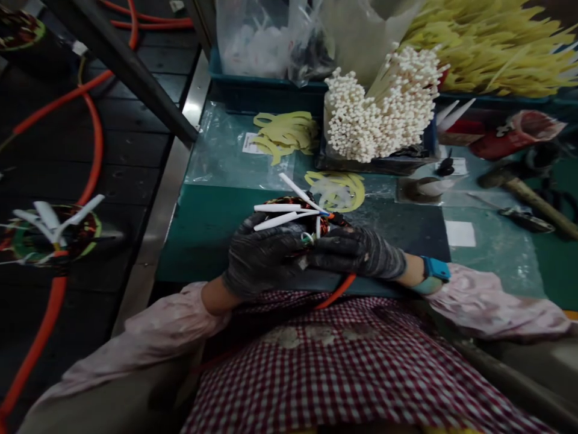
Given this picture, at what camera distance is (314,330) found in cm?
24.4

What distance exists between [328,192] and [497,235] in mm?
333

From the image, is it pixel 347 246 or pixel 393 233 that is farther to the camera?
pixel 393 233

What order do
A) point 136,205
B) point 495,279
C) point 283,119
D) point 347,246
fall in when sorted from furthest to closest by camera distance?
point 283,119 → point 136,205 → point 495,279 → point 347,246

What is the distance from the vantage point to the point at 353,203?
14.00 inches

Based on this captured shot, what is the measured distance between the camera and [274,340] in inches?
9.31

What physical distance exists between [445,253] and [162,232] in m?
0.518

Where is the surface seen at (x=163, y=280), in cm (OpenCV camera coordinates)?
(-21.9, 14.8, 32.4)

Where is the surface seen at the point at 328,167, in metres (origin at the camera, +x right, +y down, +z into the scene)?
(0.076, -0.126, 0.367)

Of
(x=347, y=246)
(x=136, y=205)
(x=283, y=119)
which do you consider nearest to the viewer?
(x=347, y=246)

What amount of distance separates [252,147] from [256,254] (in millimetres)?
295

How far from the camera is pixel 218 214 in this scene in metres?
0.349

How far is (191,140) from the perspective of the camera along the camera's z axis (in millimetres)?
369

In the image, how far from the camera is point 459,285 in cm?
25.1

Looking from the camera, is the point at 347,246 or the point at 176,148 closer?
the point at 347,246

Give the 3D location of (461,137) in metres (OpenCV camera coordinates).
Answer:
(0.337, -0.206, 0.377)

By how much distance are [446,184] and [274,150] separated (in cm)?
30.8

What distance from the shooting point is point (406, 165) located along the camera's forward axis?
1.173 ft

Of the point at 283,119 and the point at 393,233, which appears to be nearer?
the point at 393,233

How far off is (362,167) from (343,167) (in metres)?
0.040

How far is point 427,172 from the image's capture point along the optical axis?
15.28 inches

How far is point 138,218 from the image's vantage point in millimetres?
345

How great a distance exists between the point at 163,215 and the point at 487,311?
50.4cm
